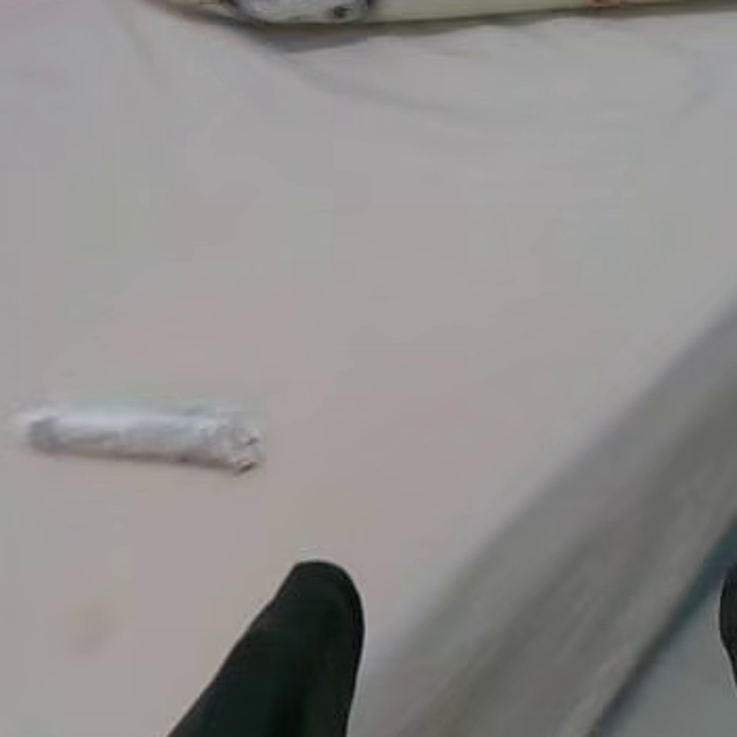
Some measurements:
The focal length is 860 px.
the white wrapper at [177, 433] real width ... 3.0 cm
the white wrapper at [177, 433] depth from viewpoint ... 45.5 cm
